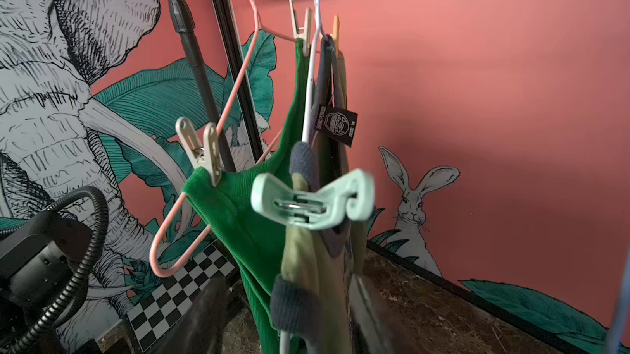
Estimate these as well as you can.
**Question:** Quick one: fingertip distance to the clothespin located at x=208, y=156, in centimetres? Digits only.
**Answer:** 11.4

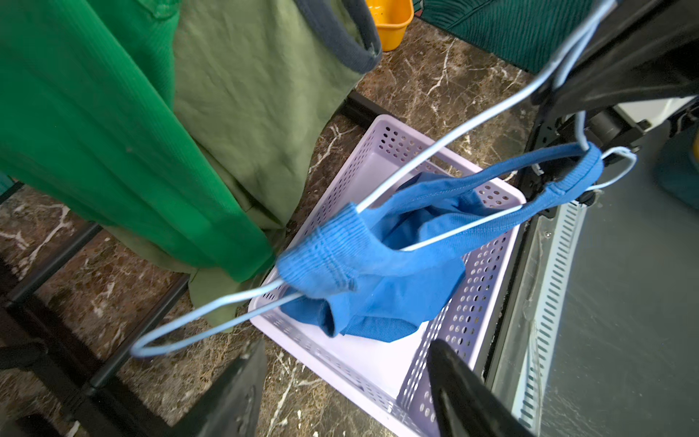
**Question:** Quick one: fingertip distance to the basket located at x=375, y=370, in centimetres? Digits only.
**Answer:** 29.8

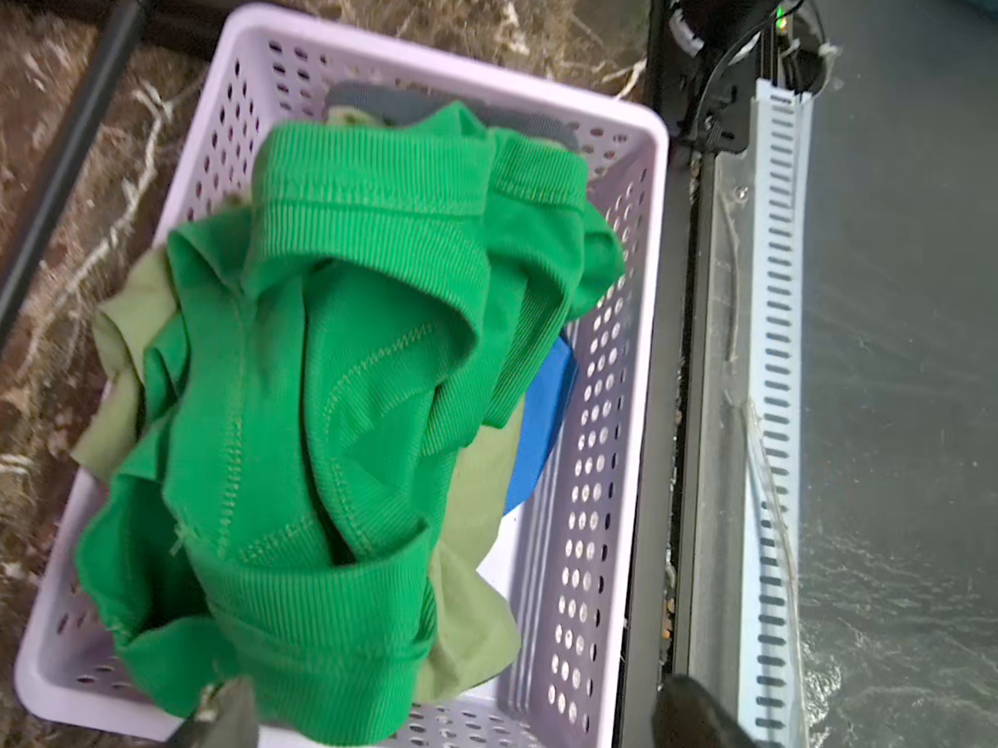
**Question:** Quick one: fingertip distance to the basket located at x=516, y=745, in centimetres? Digits only.
**Answer:** 21.8

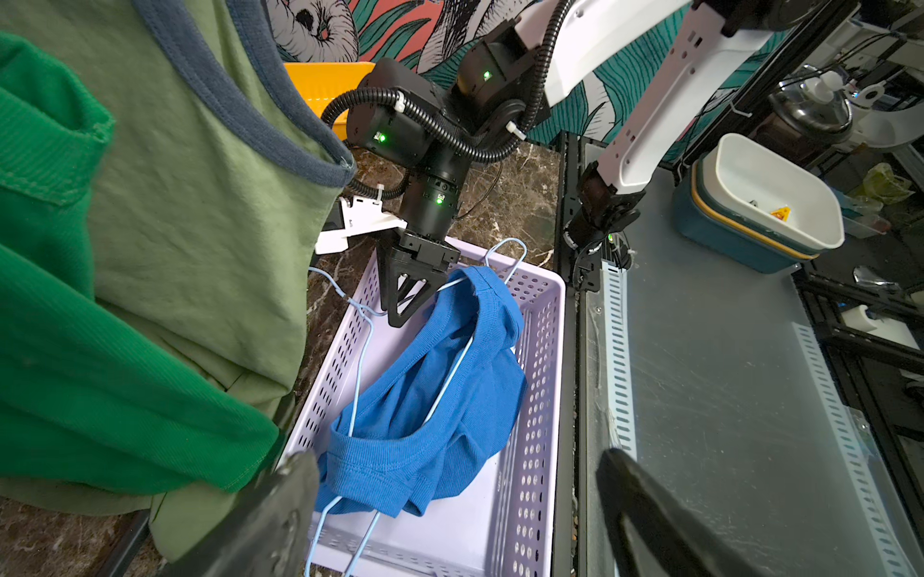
**Question:** Quick one: fingertip distance to the basket located at x=482, y=533, in centimetres? Digits only.
**Answer:** 33.8

